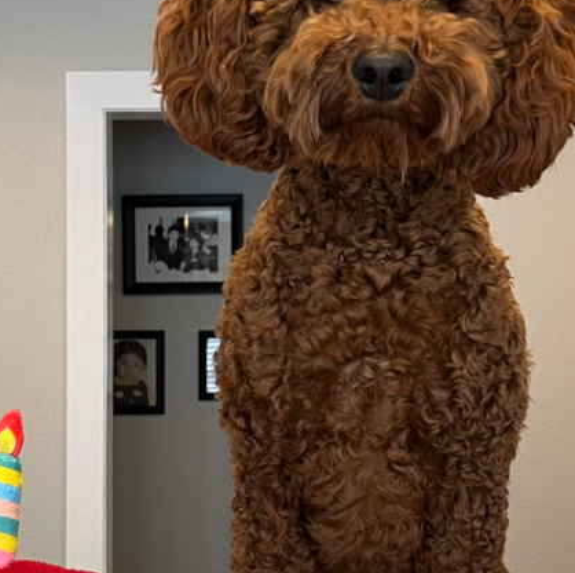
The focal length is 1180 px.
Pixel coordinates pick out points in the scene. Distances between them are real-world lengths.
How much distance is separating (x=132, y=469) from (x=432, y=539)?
11.2 ft

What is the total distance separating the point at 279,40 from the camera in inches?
43.6

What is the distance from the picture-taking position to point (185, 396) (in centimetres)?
455

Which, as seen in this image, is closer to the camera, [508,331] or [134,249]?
[508,331]

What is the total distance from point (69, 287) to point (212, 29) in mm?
2334

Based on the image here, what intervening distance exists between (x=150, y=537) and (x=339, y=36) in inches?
147

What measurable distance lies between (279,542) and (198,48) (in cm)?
50

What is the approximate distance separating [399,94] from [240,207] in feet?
11.7

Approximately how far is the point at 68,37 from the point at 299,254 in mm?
2485

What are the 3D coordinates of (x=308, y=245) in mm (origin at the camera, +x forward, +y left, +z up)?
(1194, -22, 40)

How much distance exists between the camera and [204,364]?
455 centimetres

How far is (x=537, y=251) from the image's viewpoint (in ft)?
11.2

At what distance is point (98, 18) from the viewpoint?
3.50 meters

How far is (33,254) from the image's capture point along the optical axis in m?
3.43

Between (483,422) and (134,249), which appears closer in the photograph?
(483,422)

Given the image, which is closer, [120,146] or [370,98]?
[370,98]

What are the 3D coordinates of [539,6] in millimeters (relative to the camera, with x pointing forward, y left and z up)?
(1106, -232, 256)

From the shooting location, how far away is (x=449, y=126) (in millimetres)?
1030

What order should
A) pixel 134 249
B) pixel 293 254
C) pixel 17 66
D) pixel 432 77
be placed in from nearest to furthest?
pixel 432 77, pixel 293 254, pixel 17 66, pixel 134 249

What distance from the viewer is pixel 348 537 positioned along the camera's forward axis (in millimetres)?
1227

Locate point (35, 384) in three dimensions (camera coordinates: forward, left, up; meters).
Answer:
(3.39, 0.72, -0.28)

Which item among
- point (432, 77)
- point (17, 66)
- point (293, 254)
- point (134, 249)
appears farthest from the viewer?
point (134, 249)

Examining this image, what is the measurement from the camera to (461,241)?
1.19m
